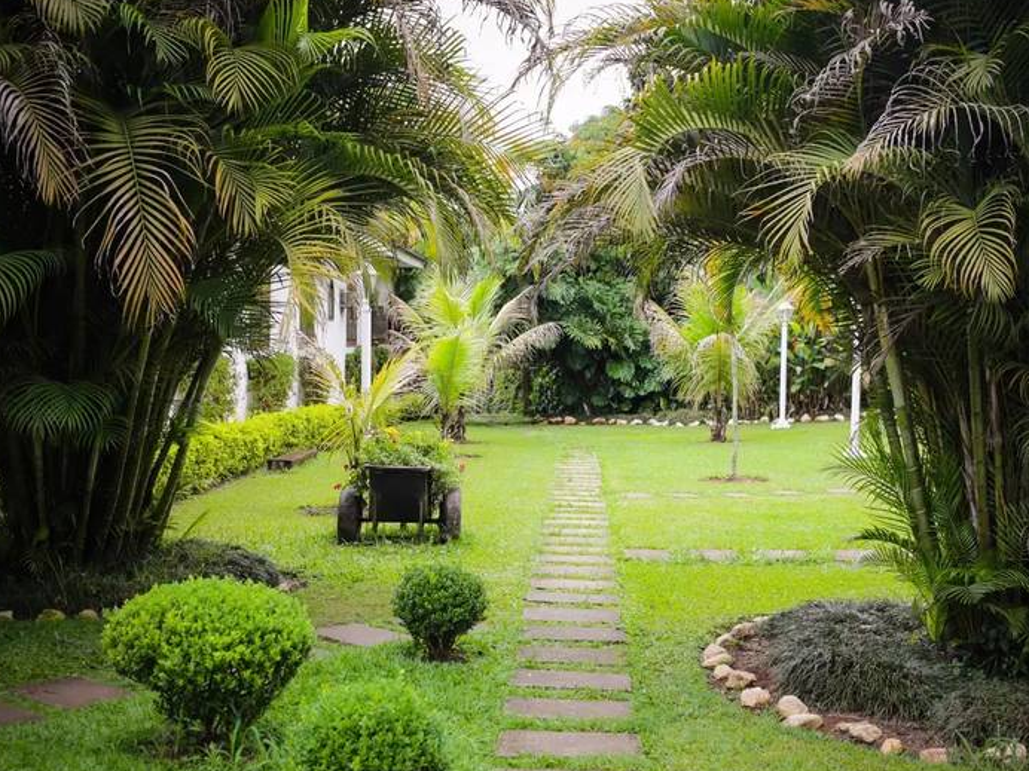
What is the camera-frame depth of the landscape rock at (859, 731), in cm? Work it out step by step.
Edge pixels: (839, 722), (880, 740)
Physical span across the line of sight ~ 20.3 cm
Span in pixels = sqrt((880 - 839)**2 + (740 - 722)**2) = 45 px
Focal length ~ 1070 px
Depth = focal length * physical span / span in pixels = 1070 * 20.3 / 45 = 482.7 cm
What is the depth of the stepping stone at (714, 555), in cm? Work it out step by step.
Edge pixels: (691, 552), (736, 552)
Physical span across the line of sight ~ 40.3 cm
Span in pixels = 736 - 691 = 45 px
Depth = focal length * physical span / span in pixels = 1070 * 40.3 / 45 = 958.2 cm
